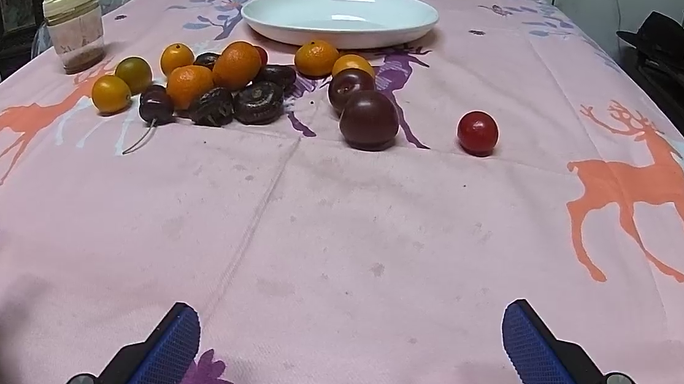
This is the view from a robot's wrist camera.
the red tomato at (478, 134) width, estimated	3 cm
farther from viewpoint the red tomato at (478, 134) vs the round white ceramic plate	the round white ceramic plate
